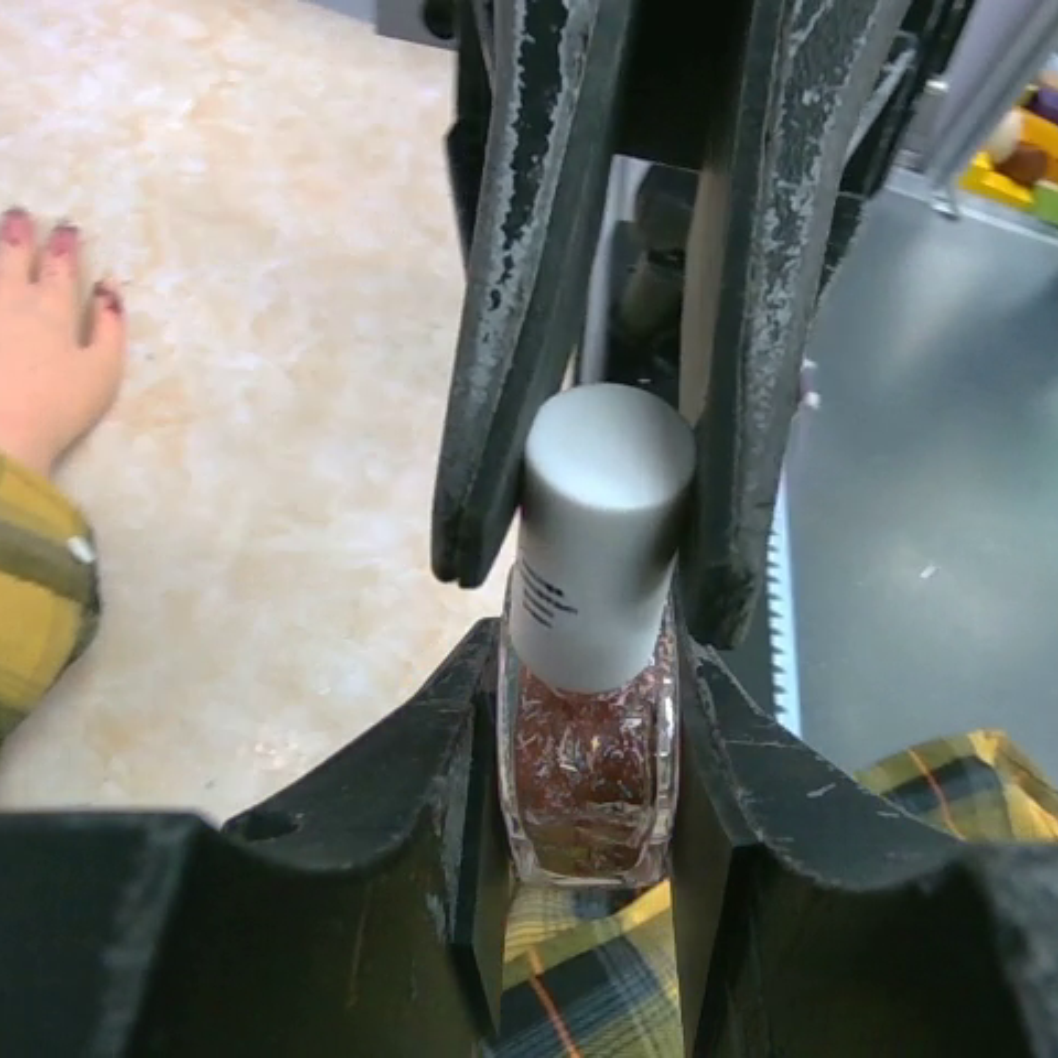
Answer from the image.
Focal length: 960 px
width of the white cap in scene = 0.6in
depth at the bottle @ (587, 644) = 3.8in
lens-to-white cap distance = 3.3in
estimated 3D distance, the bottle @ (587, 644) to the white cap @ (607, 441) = 0.9in
